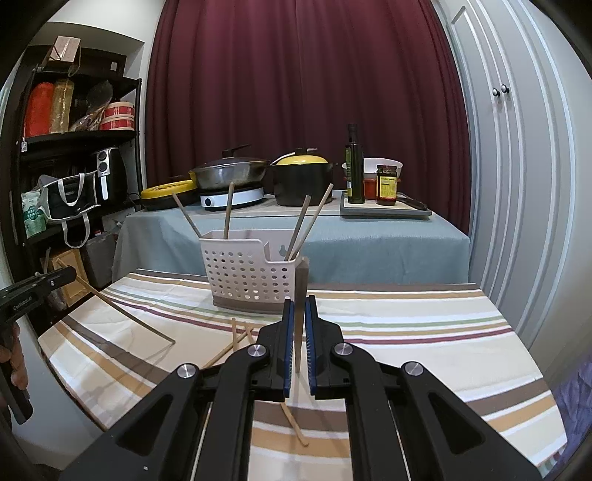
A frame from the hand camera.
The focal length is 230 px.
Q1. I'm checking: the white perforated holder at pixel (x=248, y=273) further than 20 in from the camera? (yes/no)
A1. no

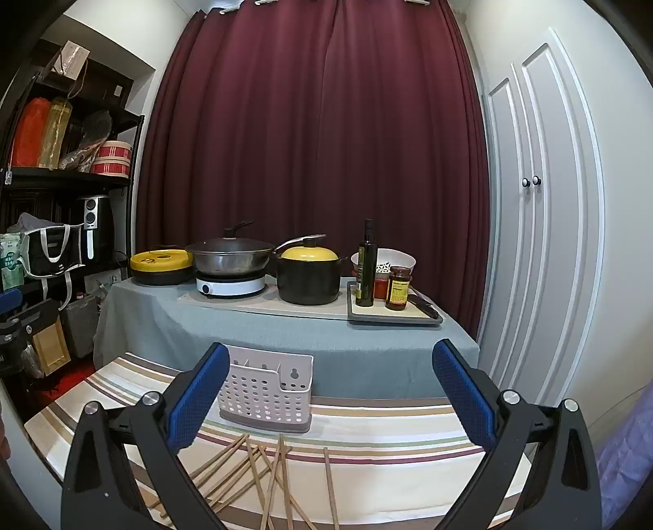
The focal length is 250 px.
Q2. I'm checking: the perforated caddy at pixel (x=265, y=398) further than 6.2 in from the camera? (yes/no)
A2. yes

